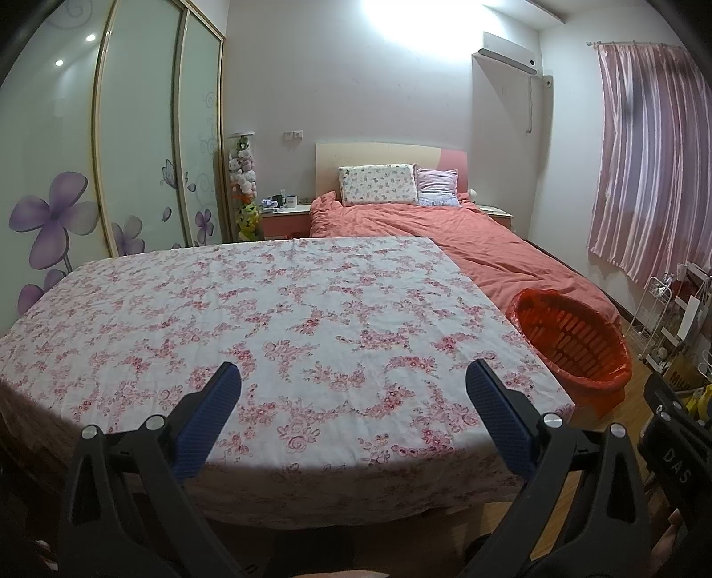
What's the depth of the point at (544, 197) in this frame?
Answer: approx. 254.3 centimetres
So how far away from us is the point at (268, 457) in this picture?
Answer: approx. 19.7 centimetres
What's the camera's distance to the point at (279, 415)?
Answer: approx. 24.0 centimetres
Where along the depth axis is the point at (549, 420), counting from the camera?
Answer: approx. 6.1 centimetres
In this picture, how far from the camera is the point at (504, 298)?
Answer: approx. 92.9 centimetres
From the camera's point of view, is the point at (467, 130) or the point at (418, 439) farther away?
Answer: the point at (467, 130)
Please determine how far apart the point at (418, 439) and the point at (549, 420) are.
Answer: approx. 18.6 centimetres
